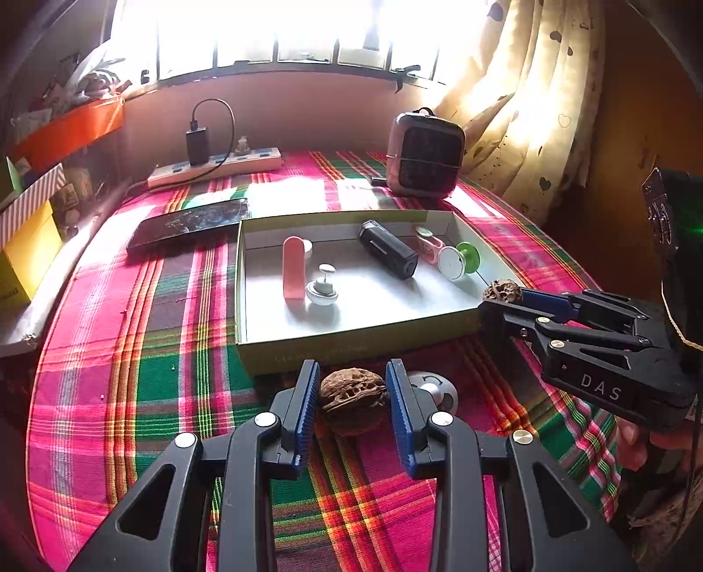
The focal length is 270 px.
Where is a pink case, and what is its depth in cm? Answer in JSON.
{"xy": [293, 273], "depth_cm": 20.7}
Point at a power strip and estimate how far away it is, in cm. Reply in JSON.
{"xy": [233, 168], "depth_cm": 40.7}
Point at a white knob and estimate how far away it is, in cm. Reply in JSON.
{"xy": [321, 290], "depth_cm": 20.6}
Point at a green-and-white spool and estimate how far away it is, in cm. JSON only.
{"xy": [459, 261], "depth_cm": 23.9}
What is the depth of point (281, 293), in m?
0.221
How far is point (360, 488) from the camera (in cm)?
12.6
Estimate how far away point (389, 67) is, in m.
0.496
